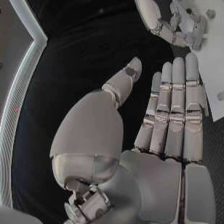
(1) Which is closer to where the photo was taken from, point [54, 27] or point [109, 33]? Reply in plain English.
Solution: Of the two, point [54, 27] and point [109, 33], the one nearest the camera is point [109, 33].
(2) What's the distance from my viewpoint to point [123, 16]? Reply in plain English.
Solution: The distance between the camera and point [123, 16] comes out to 105 cm.
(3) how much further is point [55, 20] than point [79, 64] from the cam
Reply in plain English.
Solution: Relative to point [79, 64], point [55, 20] is further back by 17 cm.
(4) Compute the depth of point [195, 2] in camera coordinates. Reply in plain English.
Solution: In this image, the depth of point [195, 2] is roughly 12 cm.
